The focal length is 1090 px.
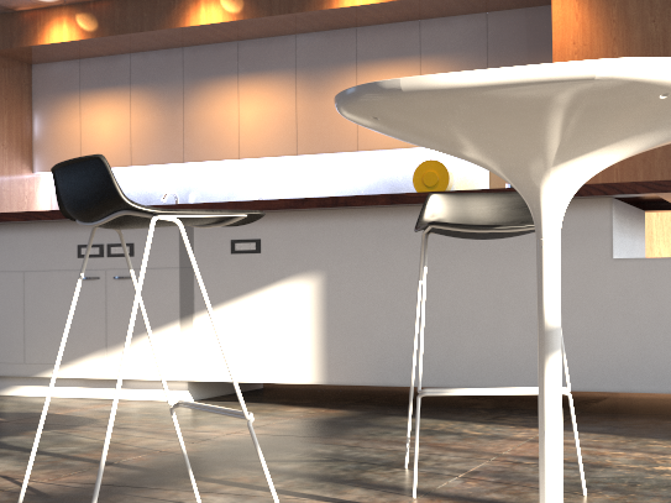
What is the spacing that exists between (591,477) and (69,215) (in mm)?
1616

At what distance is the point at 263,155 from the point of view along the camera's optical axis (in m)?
8.19

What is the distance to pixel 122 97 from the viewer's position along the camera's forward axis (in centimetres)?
872

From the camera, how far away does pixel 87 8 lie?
8218mm

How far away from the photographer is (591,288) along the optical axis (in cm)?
454

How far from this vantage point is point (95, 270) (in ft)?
18.3

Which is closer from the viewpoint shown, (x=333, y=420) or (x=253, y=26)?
(x=333, y=420)

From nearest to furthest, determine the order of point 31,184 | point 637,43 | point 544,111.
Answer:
point 544,111 → point 637,43 → point 31,184

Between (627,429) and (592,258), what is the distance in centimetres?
77

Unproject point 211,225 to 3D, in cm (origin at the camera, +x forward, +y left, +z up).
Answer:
(256, 29, 6)

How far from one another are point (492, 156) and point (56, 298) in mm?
3821

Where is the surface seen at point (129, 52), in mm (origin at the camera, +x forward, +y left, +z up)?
(8672, 1627, 1566)

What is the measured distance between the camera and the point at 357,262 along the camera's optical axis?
497 cm

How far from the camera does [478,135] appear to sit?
87.1 inches

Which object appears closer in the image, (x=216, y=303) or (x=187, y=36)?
(x=216, y=303)

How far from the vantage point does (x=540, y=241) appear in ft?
7.77

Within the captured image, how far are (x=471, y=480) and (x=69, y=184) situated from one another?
1415 mm

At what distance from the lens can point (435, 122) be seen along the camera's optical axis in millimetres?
2191

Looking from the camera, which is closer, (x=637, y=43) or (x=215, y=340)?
(x=215, y=340)

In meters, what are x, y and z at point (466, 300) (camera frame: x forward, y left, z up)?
(4.76, -0.57, -0.22)

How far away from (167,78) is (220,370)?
3901 millimetres

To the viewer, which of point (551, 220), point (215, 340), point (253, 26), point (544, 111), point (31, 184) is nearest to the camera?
point (544, 111)

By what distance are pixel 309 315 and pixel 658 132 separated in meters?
2.99
